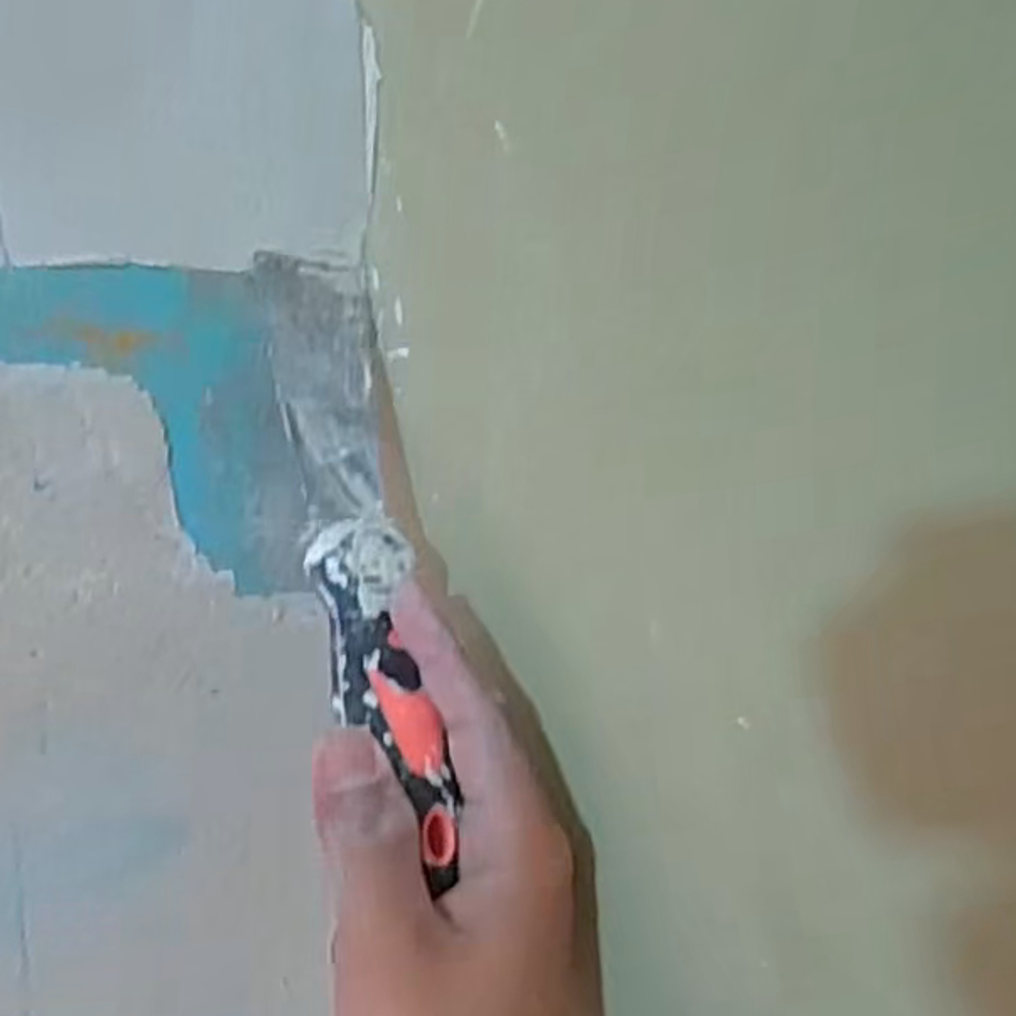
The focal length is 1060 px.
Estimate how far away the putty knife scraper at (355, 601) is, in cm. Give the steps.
Edge pixels: (310, 260), (432, 898)
Physical size ≈ 18.8 cm
Apparent size = sqrt((432 - 310)^2 + (898 - 260)^2) = 650 px
Distance = focal length * physical size / apparent size = 1060 * 18.8 / 650 = 30.7 cm
